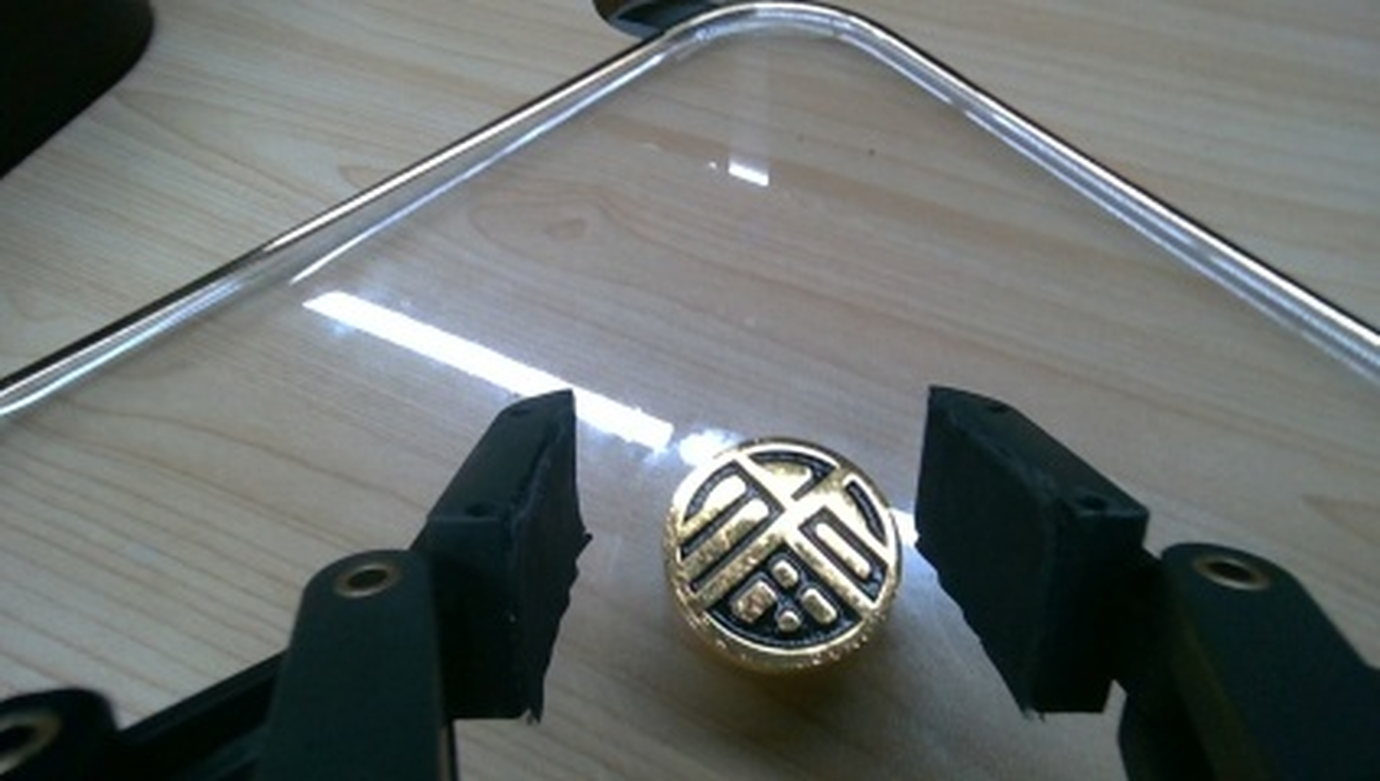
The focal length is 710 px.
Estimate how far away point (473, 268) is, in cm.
15.9
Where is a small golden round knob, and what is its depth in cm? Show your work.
Location: (782, 545)
Endpoints: (782, 440), (782, 668)
Span in pixels = 668 − 440 = 228 px
Real span ≈ 3.2 cm
Distance from the camera = focal length × real span ÷ span in pixels = 710 × 3.2 ÷ 228 = 10.0 cm
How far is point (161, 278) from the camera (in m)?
0.159
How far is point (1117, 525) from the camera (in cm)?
6.6
